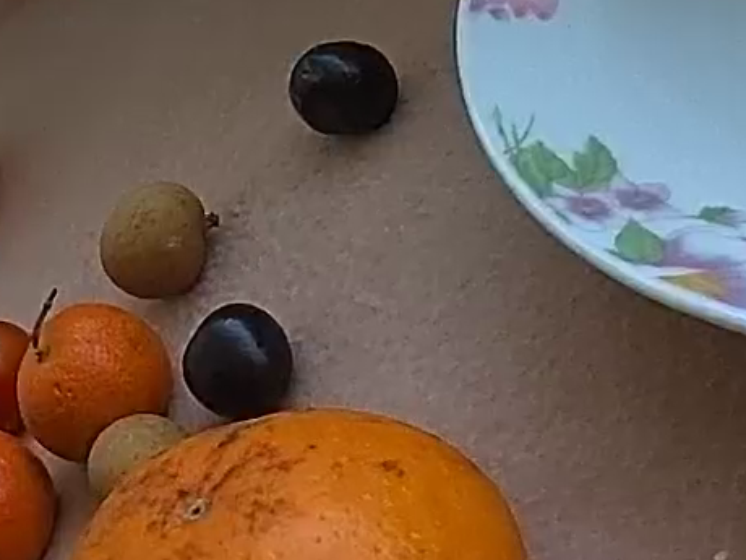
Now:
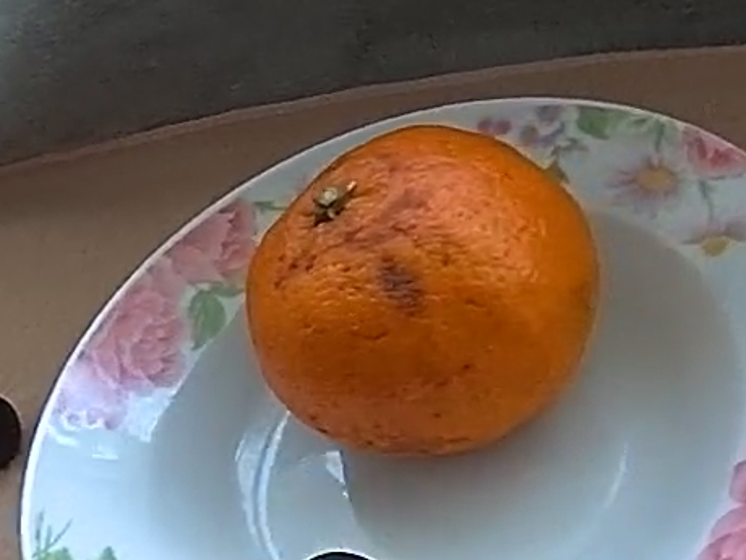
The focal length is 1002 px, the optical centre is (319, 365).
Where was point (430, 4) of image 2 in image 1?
out of view
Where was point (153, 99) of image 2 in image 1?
out of view
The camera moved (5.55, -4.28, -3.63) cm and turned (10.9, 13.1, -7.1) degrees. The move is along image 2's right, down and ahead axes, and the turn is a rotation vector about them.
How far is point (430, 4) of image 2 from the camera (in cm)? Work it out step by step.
In image 1: out of view, so can't triangulate
Estimated depth ~ 27.0 cm
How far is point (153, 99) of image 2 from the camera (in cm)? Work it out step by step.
In image 1: out of view, so can't triangulate
Estimated depth ~ 31.7 cm
